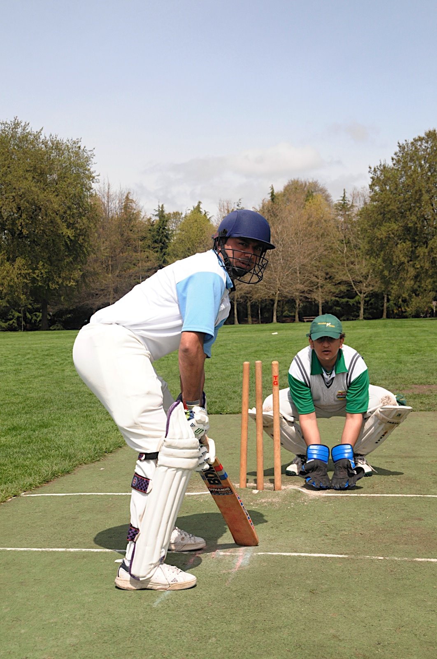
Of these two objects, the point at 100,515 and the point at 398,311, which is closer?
the point at 100,515

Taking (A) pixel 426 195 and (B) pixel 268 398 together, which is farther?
(A) pixel 426 195

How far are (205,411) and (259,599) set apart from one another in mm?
939

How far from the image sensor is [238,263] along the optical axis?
3547mm

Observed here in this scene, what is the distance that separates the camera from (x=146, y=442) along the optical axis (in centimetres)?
329

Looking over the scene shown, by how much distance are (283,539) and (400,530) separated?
29.0 inches

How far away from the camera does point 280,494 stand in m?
4.96

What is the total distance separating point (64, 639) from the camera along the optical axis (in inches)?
105

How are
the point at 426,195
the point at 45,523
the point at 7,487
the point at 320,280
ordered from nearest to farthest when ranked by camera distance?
1. the point at 45,523
2. the point at 7,487
3. the point at 426,195
4. the point at 320,280

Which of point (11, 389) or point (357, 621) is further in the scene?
point (11, 389)

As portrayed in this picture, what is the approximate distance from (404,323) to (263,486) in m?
31.4

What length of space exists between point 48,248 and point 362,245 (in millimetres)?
20050

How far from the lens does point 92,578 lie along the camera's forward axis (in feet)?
11.1

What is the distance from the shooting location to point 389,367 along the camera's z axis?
50.2 feet

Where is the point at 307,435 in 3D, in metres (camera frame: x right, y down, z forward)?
(0.72, 0.86, 5.37)

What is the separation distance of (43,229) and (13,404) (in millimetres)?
31589

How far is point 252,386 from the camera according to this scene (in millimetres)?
12586

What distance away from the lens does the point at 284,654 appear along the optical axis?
8.23ft

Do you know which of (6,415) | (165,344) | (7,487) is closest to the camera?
(165,344)

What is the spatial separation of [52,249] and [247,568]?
40.4 m

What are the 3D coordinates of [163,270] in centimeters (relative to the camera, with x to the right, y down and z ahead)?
(-28, -31, 343)

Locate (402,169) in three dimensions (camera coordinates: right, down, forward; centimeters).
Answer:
(1138, -990, 4097)

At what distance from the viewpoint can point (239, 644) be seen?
2.60 meters
